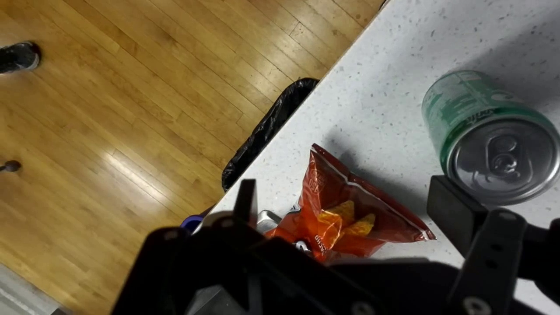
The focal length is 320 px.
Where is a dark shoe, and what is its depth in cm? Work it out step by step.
Position in the image: (19, 57)
Edge pixels: (17, 43), (22, 70)
Size in the image = √((22 - 17)² + (70 - 43)²) = 27 px
Real size ≈ 10.1 cm
Distance from the camera = focal length × real size / size in the image = 320 × 10.1 / 27 = 119.7 cm
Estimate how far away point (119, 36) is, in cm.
116.4
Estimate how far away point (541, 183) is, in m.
0.162
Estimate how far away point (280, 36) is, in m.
1.034
